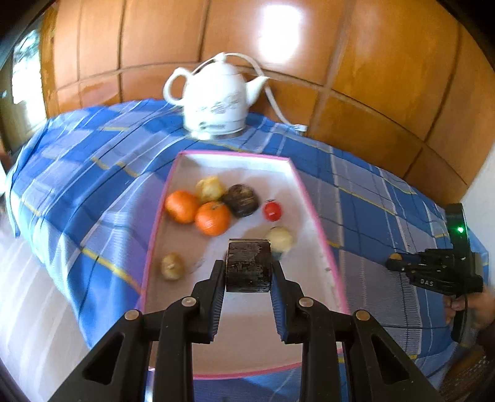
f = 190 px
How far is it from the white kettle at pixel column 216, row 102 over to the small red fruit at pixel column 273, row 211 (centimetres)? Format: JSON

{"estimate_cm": 26.2}

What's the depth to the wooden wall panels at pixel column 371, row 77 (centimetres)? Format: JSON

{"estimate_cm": 33.4}

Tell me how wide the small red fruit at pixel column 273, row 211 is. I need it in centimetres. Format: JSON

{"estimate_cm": 2.5}

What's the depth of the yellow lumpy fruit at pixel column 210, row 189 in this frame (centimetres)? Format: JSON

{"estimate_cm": 23.7}

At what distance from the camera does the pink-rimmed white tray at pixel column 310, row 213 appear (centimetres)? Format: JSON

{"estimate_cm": 24.0}

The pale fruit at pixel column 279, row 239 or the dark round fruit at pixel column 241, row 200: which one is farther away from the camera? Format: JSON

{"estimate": "dark round fruit"}

